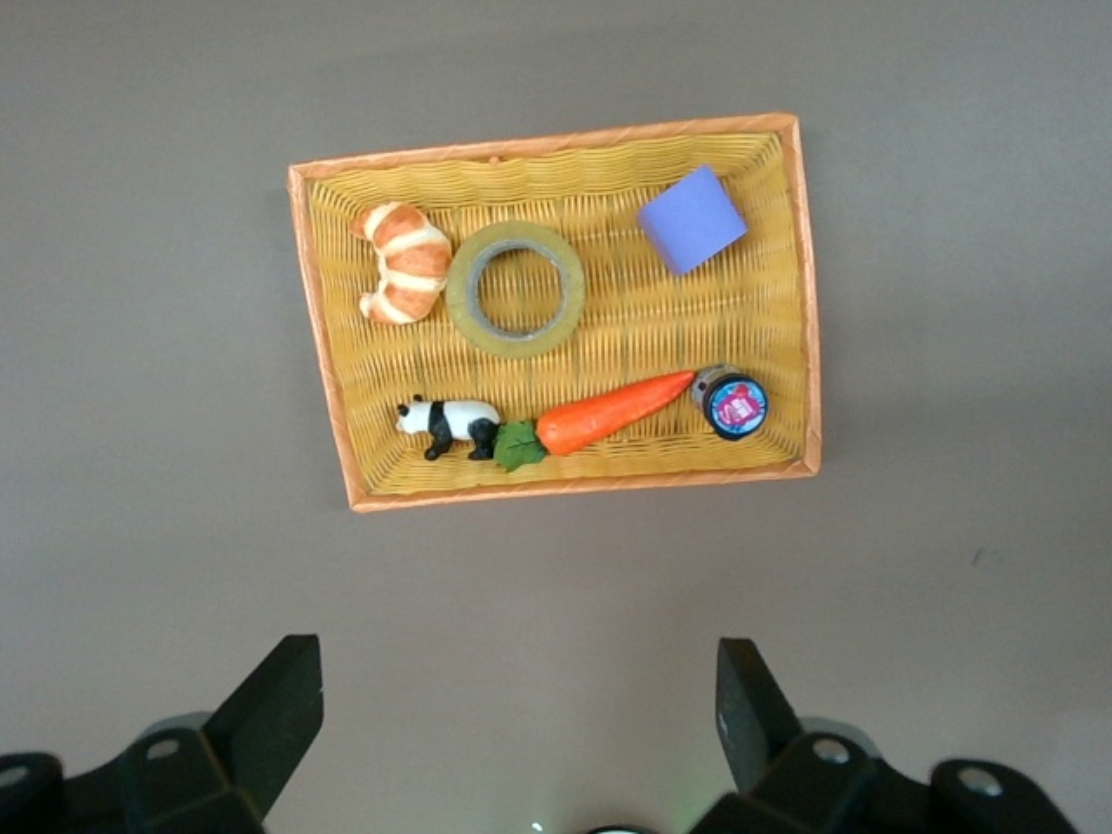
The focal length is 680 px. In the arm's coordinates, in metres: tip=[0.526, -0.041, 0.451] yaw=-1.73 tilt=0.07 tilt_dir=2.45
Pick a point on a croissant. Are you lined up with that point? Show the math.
Croissant: pixel (410, 247)
Spot straight below the gripper: (567, 423)
Error right in the image: about -0.123 m
Error up in the image: about 0.148 m
Image right, in the arm's axes = (cos(yaw), sin(yaw)) = (cos(-1.73), sin(-1.73)) = (-0.159, -0.987)
Image up, in the arm's axes = (-sin(yaw), cos(yaw)) = (0.987, -0.159)
Move = error right * image right + error up * image up = -0.123 * (-0.159, -0.987) + 0.148 * (0.987, -0.159) = (0.166, 0.098) m
New position = tip + move = (0.526, -0.041) + (0.166, 0.098) = (0.692, 0.057) m
Length of the move = sqrt(0.166^2 + 0.098^2) = 0.193 m
Lined up (within 0.02 m)? 0.193 >= 0.02, so no
